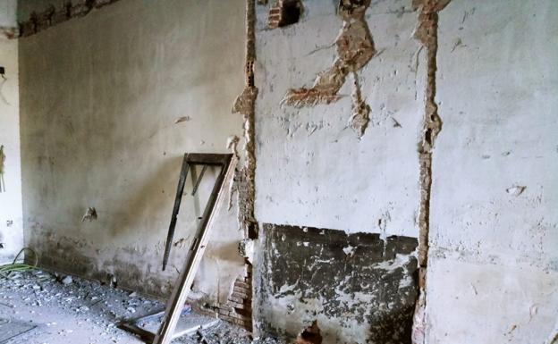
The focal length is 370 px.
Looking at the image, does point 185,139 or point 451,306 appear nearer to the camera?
point 451,306

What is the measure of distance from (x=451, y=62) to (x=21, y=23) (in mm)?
4560

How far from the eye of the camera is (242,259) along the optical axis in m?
2.71

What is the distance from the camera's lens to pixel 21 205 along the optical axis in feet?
14.4

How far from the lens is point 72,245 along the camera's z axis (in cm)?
387

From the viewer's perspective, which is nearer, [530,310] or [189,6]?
[530,310]

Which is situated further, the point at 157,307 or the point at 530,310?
the point at 157,307

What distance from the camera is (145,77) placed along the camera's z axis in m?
3.20

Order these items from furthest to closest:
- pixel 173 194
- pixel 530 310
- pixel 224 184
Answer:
pixel 173 194
pixel 224 184
pixel 530 310

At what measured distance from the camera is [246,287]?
2693mm

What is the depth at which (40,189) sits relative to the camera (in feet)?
13.7

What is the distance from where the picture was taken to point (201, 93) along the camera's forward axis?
2859 millimetres

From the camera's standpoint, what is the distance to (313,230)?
2.38 meters

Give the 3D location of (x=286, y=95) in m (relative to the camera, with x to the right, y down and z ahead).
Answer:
(0.05, -0.51, 2.46)

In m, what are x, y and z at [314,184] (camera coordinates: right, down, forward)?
(0.22, 0.08, 2.37)

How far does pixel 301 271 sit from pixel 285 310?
0.31m

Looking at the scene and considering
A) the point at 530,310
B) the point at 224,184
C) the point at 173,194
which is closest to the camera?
the point at 530,310

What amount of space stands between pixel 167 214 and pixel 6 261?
8.30 ft

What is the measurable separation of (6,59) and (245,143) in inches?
133

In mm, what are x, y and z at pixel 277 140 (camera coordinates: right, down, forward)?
(-9, -209, 2498)

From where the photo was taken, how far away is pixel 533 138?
175 cm

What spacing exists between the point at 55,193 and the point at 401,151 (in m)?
3.64

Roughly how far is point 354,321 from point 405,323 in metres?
0.30
